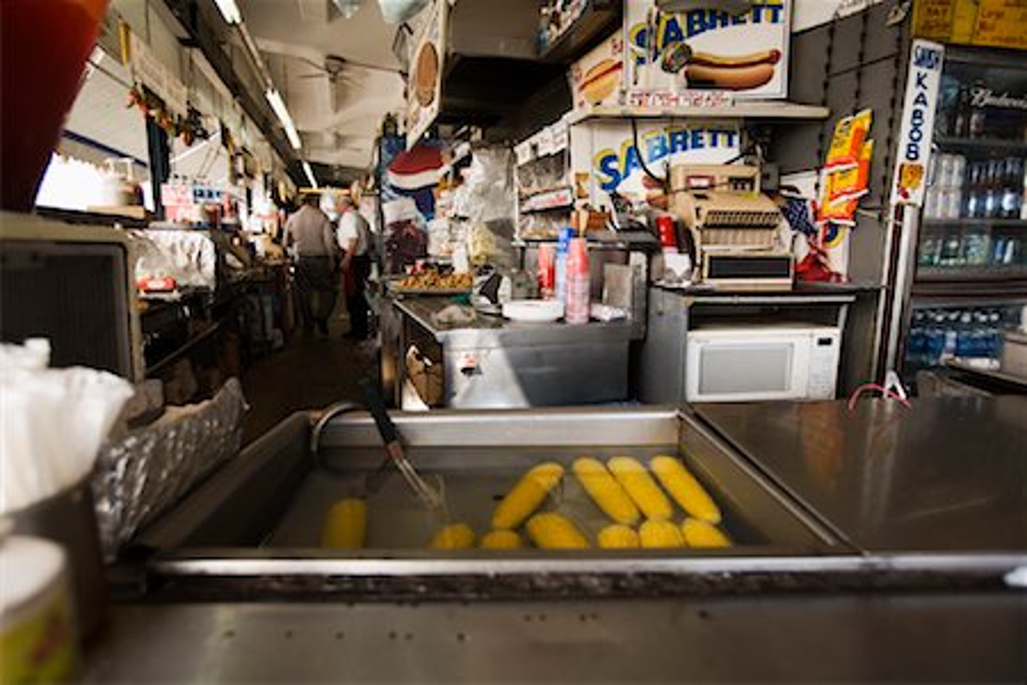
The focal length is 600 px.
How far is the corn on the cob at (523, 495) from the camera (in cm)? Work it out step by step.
Edge pixels: (556, 463), (496, 529)
Real size ≈ 17.2 cm
Size in pixels = √((556 - 496)² + (529 - 463)²) = 89 px
Distance = focal length · real size / size in pixels = 600 · 17.2 / 89 = 116.0 cm
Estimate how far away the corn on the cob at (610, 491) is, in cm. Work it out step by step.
Edge pixels: (579, 457), (632, 526)
Real size ≈ 17.0 cm
Size in pixels = √((632 - 579)² + (526 - 457)²) = 87 px
Distance = focal length · real size / size in pixels = 600 · 17.0 / 87 = 117.2 cm
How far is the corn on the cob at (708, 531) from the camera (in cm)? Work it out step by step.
Edge pixels: (681, 533), (724, 533)
Real size ≈ 7.3 cm
Size in pixels = 724 - 681 = 43 px
Distance = focal length · real size / size in pixels = 600 · 7.3 / 43 = 101.9 cm
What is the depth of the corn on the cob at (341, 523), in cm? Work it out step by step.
Edge pixels: (344, 498), (344, 549)
Real size ≈ 9.0 cm
Size in pixels = 549 - 498 = 51 px
Distance = focal length · real size / size in pixels = 600 · 9.0 / 51 = 105.9 cm
